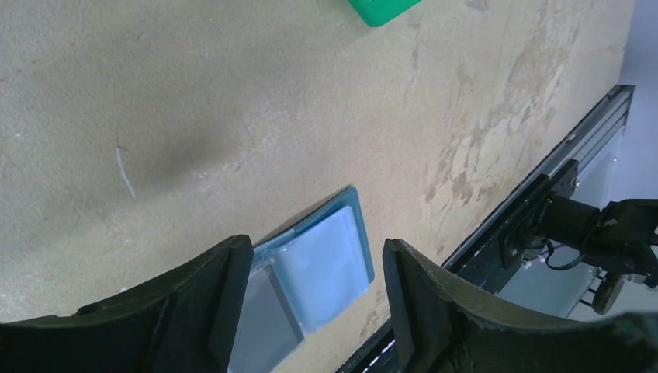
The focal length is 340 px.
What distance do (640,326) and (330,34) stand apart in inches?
7.86

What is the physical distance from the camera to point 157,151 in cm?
16.4

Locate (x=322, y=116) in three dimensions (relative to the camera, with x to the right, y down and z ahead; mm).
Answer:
(-7, -45, 215)

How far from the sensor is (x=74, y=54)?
133 mm

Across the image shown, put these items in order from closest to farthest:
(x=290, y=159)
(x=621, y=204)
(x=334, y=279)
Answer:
(x=290, y=159)
(x=334, y=279)
(x=621, y=204)

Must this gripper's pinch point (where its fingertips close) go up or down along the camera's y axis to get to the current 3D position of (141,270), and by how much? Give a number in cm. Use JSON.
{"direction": "down", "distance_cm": 1.9}

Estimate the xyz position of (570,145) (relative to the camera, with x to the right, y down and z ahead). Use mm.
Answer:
(353, -63, 494)

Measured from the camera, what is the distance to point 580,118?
1.599ft

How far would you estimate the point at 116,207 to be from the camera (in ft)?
0.528

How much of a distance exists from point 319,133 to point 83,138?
0.410 ft

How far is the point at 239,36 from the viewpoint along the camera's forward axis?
0.169 metres

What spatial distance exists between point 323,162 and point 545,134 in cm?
35.3

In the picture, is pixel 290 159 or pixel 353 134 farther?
pixel 353 134

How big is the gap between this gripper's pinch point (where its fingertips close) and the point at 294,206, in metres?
0.081

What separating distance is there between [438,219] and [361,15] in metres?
0.220

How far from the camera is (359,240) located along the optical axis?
259 mm

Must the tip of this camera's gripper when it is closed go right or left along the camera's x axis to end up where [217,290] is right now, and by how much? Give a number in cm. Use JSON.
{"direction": "left", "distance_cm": 3.0}

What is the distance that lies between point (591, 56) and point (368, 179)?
399 mm

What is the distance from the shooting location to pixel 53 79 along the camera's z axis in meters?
0.132

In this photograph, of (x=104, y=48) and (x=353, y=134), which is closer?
(x=104, y=48)

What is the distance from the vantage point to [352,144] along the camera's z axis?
0.239 m

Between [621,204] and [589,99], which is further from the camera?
[589,99]

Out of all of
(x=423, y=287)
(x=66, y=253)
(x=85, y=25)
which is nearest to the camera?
(x=423, y=287)

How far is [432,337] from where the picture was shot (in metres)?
0.081

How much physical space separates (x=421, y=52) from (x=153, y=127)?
191 mm

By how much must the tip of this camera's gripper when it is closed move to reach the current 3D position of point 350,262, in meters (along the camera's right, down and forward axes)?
(0.021, 0.034, 0.114)

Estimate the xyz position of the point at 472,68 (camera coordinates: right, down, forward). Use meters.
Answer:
(0.122, -0.105, 0.293)
